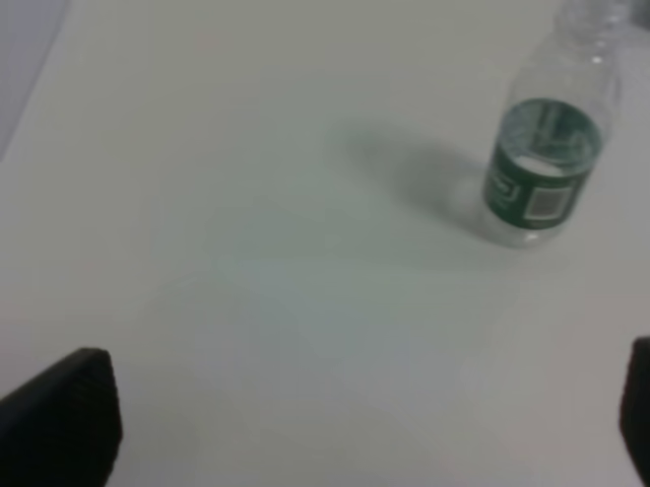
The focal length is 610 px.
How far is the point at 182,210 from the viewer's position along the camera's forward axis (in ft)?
1.552

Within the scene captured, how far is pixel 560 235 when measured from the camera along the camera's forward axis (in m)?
0.446

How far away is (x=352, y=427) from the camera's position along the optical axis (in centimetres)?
36.7

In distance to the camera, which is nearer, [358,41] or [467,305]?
[467,305]

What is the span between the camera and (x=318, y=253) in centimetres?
44.5

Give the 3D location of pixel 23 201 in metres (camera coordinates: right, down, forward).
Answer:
(-0.239, -0.035, 0.483)

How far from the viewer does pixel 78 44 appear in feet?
1.966

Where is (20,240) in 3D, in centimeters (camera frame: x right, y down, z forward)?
(-23.0, -0.4, 46.0)

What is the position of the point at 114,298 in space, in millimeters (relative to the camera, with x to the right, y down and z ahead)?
(-150, 36, 427)

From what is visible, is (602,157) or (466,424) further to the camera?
(602,157)

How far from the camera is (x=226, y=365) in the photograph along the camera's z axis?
394 millimetres

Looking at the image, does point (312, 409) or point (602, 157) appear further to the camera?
point (602, 157)

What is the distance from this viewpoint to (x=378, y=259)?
17.31 inches

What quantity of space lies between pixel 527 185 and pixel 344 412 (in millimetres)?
179

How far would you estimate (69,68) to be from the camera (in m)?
0.577

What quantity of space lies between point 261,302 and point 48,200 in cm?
19.8

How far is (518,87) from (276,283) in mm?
201

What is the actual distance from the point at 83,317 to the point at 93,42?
31.0 centimetres

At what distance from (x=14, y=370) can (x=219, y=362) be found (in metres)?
0.131

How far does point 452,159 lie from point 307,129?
0.124m

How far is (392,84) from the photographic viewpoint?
54.8 centimetres
